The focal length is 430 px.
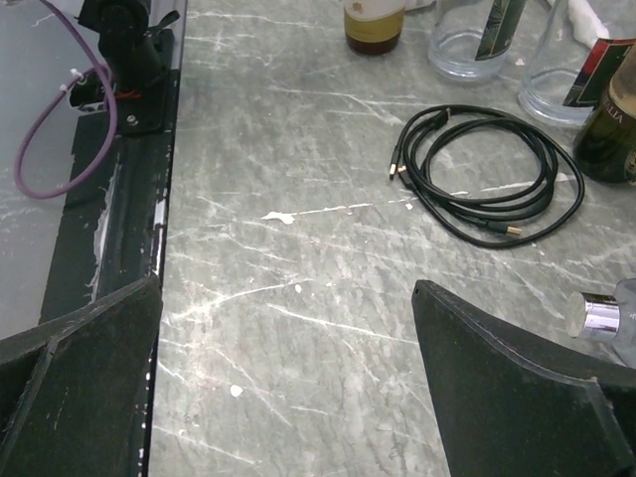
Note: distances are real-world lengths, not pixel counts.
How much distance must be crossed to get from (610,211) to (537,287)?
0.118m

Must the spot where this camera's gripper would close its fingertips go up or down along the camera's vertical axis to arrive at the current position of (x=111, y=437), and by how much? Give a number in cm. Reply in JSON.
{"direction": "down", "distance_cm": 3.4}

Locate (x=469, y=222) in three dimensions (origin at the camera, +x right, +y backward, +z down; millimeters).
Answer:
(147, -426, -16)

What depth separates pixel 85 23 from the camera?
458mm

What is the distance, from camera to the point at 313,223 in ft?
1.458

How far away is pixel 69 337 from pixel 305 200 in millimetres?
376

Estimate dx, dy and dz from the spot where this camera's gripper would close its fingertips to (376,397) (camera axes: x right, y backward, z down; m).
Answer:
(0.059, -0.209, 0.113)

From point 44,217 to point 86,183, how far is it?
59mm

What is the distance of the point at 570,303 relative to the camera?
0.320 meters

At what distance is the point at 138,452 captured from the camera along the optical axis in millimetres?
345

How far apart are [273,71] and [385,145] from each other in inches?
7.62

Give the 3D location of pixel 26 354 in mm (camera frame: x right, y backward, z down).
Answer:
(-56, -80, 22)

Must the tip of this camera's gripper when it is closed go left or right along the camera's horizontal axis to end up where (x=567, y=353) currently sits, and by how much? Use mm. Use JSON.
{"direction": "right", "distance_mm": 61}

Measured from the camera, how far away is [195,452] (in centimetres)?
34.4

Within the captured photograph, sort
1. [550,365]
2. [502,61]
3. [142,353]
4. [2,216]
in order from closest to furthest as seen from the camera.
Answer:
1. [550,365]
2. [142,353]
3. [2,216]
4. [502,61]

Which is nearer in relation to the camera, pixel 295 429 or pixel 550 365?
pixel 550 365

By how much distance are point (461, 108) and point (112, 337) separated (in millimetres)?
478

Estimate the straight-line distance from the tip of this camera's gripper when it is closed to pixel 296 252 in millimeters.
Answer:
280

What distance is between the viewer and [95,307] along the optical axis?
111 mm

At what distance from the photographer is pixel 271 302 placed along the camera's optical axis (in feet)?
1.327

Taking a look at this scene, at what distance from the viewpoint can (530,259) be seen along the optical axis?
409 millimetres

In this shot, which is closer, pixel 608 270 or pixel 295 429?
pixel 295 429

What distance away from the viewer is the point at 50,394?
83 mm

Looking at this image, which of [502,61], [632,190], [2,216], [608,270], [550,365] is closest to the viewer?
[550,365]

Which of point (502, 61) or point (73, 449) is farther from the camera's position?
point (502, 61)

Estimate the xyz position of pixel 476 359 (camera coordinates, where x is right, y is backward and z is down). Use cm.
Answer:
(3.4, -9.5, 2.6)

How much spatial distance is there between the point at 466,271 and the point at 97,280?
1.181 ft
